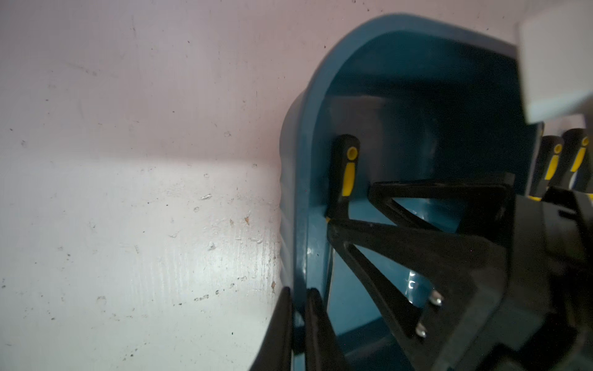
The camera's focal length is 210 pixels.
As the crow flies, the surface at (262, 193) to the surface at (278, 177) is 17 mm.
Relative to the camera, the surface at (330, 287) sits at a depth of 184 mm.
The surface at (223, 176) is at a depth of 154 mm.
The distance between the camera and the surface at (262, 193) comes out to 162 mm.
